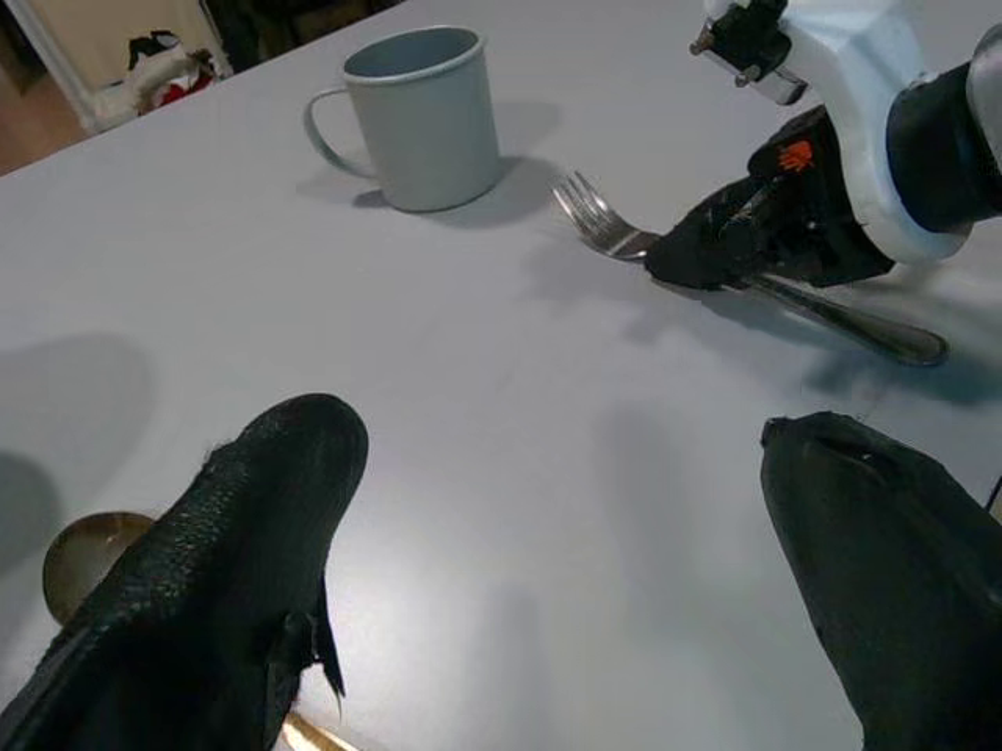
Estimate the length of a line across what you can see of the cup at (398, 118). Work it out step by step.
Real size ≈ 10.3 cm
Edges: (388, 38), (410, 209)
Size in pixels = √((410 − 388)² + (209 − 38)²) = 172 px
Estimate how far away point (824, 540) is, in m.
0.083
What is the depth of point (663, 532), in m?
0.202
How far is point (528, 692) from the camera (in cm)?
17.6
